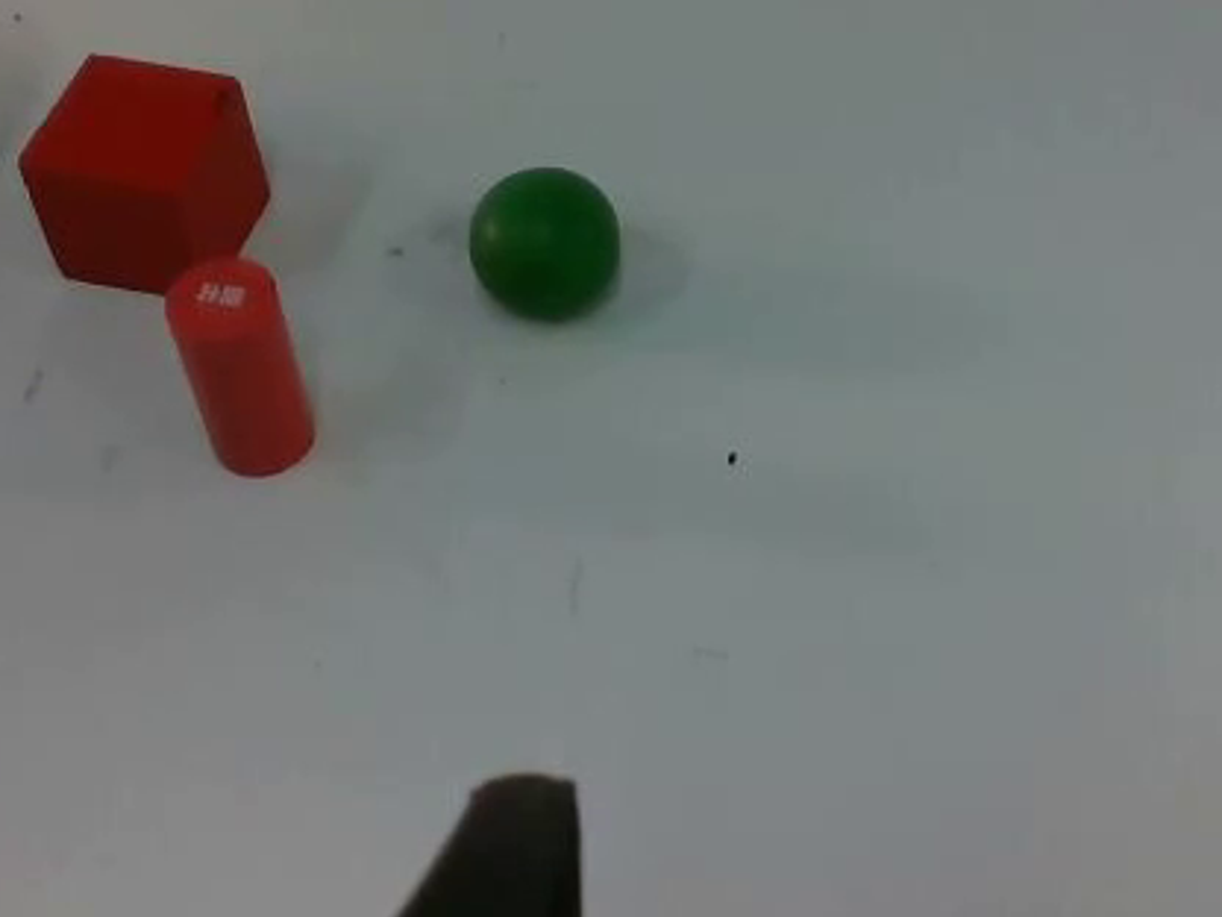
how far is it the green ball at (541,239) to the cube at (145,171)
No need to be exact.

11 cm

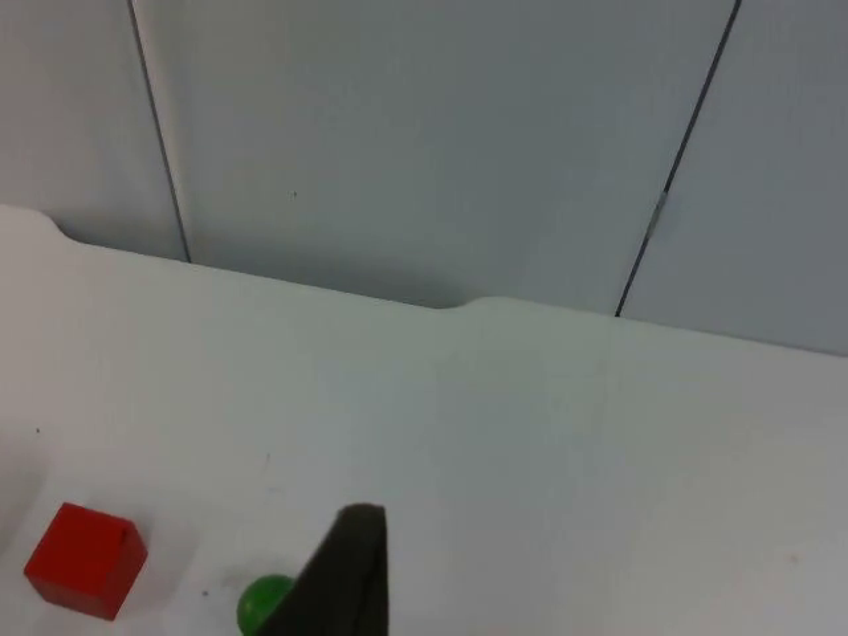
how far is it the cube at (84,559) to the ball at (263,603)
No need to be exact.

11 cm

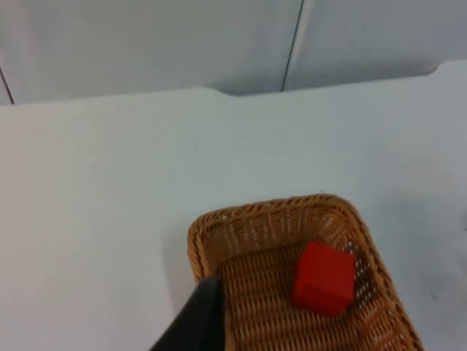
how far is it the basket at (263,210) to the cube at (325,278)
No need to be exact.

9 cm

